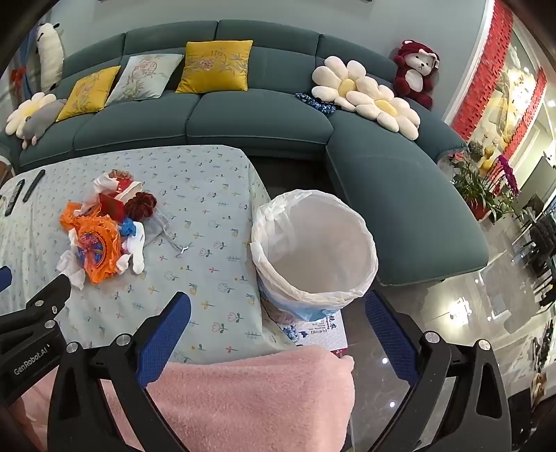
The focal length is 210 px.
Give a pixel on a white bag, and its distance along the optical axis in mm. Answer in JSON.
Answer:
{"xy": [315, 247], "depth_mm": 583}

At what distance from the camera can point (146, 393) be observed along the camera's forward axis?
0.146 ft

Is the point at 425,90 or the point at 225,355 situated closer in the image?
the point at 225,355

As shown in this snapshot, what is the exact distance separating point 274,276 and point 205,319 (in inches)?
5.17

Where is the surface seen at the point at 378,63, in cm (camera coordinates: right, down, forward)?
(79.7, -136.3, 118.4)

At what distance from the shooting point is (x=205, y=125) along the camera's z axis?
861 mm

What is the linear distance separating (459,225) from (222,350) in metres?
0.959

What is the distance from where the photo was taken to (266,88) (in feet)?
3.859

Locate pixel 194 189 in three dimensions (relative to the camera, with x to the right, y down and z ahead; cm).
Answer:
(-20.0, -10.3, 47.1)

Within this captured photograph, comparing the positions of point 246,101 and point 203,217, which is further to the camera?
point 246,101

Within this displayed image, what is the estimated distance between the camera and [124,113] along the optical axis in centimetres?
79.1

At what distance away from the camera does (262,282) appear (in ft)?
1.230

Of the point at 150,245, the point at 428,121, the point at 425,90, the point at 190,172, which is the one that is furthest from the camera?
the point at 425,90

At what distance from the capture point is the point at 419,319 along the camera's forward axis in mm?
899

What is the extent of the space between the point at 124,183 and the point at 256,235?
0.352 m

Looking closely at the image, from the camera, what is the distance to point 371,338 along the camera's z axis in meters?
0.774

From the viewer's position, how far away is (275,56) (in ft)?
3.622

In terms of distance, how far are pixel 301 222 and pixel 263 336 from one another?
0.987 ft
